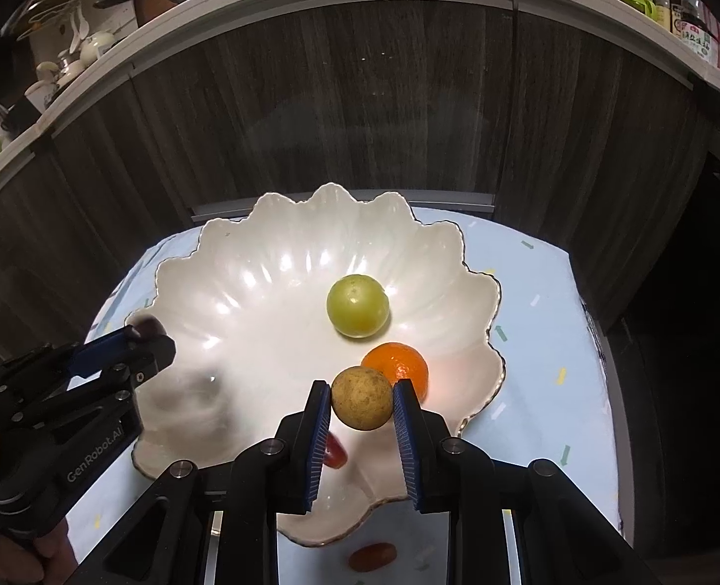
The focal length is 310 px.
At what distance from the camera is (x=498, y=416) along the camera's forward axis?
19.0cm

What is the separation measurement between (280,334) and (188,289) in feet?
0.33

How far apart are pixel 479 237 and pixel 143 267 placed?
43.2cm

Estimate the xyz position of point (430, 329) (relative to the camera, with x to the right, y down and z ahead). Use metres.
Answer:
(0.055, 0.028, 0.231)

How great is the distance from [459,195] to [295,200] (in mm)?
277

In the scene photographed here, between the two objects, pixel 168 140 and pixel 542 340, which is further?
pixel 168 140

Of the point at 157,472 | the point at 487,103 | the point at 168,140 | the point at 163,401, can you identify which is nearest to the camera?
the point at 157,472

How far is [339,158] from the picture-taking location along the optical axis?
447 millimetres

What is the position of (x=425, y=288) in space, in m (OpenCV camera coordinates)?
(0.053, -0.004, 0.243)

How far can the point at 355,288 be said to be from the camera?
220 mm

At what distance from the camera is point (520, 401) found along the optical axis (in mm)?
193

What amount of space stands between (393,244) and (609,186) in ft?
1.46

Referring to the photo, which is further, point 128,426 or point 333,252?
point 333,252

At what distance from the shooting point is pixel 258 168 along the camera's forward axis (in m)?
0.47

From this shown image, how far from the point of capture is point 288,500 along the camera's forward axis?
57mm

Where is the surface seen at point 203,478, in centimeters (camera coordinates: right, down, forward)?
(-4.1, 4.8, 6.1)

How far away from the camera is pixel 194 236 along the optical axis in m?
0.38

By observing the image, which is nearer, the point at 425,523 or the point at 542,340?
the point at 425,523

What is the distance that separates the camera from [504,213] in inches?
18.76

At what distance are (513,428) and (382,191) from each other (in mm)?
407

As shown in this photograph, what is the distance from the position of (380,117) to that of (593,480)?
18.78 inches

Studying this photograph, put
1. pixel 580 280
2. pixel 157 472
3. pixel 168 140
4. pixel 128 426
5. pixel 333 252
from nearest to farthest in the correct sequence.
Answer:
pixel 128 426
pixel 157 472
pixel 333 252
pixel 168 140
pixel 580 280

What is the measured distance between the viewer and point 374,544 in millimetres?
141
